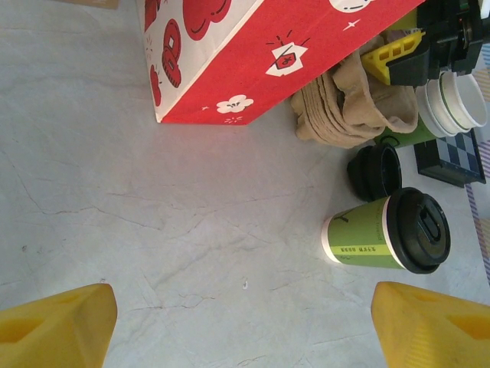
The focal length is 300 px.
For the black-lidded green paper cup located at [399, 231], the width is 7.6 cm.
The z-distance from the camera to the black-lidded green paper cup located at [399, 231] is 28.7 cm.
